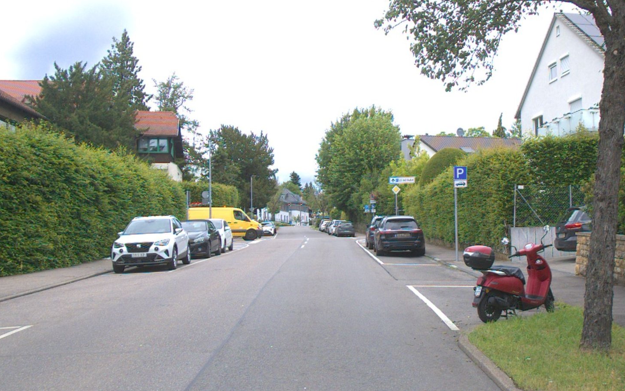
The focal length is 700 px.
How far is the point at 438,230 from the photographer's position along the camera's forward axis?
111 ft

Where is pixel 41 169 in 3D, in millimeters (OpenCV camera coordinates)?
(-7817, -709, 20525)

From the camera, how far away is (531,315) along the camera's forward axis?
962cm

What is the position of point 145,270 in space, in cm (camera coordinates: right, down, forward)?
(-483, 208, 2041)

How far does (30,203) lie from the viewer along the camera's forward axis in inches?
810

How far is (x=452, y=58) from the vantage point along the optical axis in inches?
376

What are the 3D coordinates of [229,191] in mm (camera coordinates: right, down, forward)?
(-7947, -396, 67329)

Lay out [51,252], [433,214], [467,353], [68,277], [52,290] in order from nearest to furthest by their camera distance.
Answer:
[467,353]
[52,290]
[68,277]
[51,252]
[433,214]

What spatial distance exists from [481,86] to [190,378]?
597 cm

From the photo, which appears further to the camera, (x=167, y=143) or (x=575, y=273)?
(x=167, y=143)

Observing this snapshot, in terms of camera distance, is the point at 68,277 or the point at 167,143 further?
the point at 167,143

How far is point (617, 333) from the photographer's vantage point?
26.8 ft

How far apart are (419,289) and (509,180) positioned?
8646 millimetres

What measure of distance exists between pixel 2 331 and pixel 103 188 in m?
15.9

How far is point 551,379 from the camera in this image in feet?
20.2

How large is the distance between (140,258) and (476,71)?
12.7 m

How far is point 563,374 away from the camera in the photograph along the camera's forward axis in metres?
6.28

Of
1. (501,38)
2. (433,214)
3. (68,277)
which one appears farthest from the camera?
(433,214)

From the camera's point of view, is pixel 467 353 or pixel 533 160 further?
pixel 533 160

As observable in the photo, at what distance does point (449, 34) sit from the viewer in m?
9.26

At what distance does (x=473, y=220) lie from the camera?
25716 mm

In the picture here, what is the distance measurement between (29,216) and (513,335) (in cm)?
1569

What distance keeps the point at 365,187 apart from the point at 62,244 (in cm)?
5720
